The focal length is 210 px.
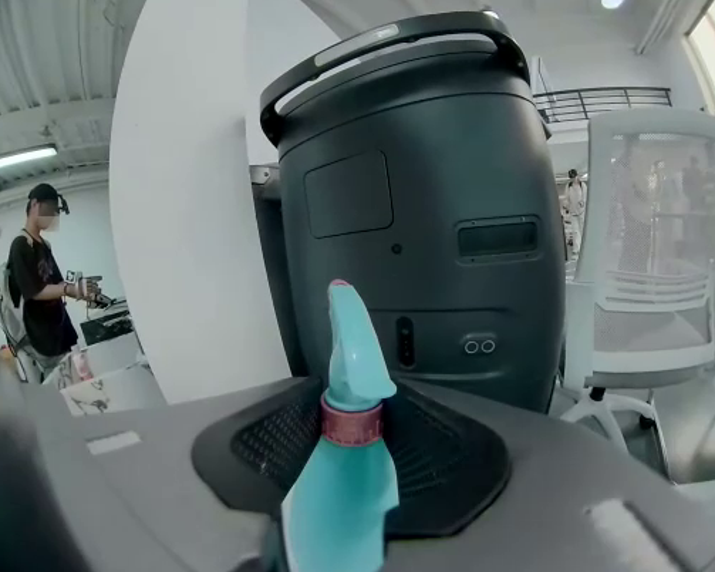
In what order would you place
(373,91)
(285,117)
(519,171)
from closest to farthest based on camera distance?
(519,171) < (373,91) < (285,117)

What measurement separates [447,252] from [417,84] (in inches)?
10.08

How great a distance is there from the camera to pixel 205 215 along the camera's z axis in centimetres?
29.7

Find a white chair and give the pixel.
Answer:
[654, 246]

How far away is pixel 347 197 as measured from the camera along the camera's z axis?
32.2cm

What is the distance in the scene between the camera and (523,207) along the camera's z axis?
23.8cm

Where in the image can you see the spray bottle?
(339,487)

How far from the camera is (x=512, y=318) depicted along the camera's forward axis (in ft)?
0.902

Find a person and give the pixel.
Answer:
[44,289]

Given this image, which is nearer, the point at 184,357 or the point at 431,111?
the point at 431,111

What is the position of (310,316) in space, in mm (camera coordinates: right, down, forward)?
(-97, 63, 435)

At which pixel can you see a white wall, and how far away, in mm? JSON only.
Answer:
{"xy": [184, 201], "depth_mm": 267}

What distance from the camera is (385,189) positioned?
29.4 cm

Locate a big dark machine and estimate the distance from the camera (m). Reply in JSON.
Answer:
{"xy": [411, 201], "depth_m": 0.285}

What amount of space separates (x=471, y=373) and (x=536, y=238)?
228 millimetres

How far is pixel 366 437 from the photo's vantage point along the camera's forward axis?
8.8cm

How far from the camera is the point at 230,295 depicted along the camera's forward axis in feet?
1.120

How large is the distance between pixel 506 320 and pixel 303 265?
1.184 feet

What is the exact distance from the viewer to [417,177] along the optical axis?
273 millimetres

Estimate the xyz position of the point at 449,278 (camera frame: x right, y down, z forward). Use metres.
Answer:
(0.132, -0.010, 0.292)

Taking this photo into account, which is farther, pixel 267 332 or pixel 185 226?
pixel 267 332

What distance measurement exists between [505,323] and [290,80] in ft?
1.631
